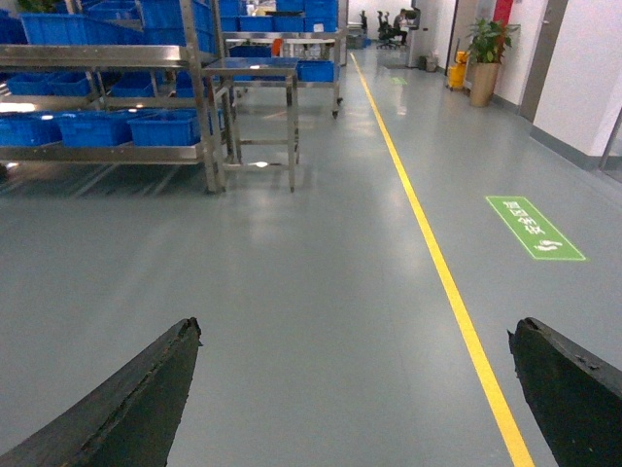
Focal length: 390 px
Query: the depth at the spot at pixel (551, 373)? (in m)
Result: approx. 0.09 m
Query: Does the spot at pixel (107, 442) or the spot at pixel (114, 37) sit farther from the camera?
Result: the spot at pixel (114, 37)
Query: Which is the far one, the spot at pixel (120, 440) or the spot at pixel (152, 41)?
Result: the spot at pixel (152, 41)
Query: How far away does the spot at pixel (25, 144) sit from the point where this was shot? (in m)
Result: approx. 2.35 m
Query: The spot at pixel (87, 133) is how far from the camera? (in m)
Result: approx. 2.36 m
